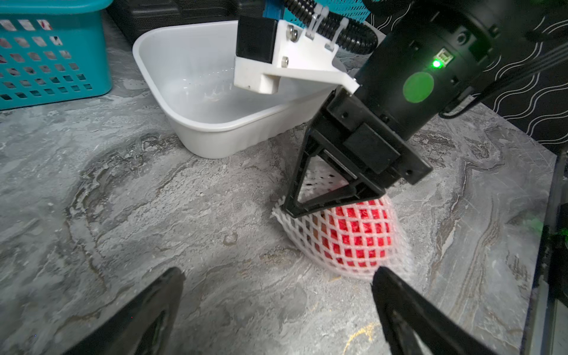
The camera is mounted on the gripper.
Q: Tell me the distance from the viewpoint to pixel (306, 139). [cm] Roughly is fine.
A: 14 centimeters
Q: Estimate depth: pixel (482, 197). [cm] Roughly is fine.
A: 30 centimeters
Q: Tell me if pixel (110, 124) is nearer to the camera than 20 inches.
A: Yes
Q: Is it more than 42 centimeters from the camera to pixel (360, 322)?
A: No
